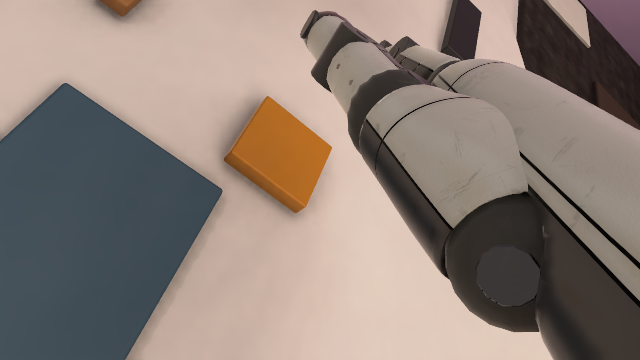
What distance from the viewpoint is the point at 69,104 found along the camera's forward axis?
1.013 ft

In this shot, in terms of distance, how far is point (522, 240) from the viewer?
3.72 inches

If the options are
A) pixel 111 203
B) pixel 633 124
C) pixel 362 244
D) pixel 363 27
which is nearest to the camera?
pixel 111 203

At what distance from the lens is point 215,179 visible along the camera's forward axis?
35.9 cm

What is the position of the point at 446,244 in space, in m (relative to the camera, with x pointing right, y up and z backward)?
(0.030, -0.015, -0.113)

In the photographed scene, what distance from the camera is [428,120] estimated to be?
0.125 meters

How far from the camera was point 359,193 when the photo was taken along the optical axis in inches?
17.47

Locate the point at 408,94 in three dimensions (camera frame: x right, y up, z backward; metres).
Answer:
(0.026, 0.025, -0.138)

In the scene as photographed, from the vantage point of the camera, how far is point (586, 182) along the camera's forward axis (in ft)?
0.294

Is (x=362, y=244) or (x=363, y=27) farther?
(x=363, y=27)

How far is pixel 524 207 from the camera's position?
99 mm

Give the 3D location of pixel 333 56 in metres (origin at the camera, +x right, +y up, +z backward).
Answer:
(0.005, 0.048, -0.187)

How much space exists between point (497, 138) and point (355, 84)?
0.207 ft

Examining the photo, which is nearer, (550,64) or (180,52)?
(180,52)

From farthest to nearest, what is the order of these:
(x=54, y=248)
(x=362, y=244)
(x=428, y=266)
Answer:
(x=428, y=266), (x=362, y=244), (x=54, y=248)

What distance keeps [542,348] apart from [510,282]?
48.5cm

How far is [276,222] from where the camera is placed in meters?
0.375

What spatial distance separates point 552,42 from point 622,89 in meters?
0.313

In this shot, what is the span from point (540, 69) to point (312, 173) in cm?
72.0

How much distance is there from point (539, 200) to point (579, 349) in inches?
1.15

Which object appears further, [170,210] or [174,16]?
[174,16]

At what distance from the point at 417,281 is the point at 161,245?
240 millimetres

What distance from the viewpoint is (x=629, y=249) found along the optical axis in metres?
0.077
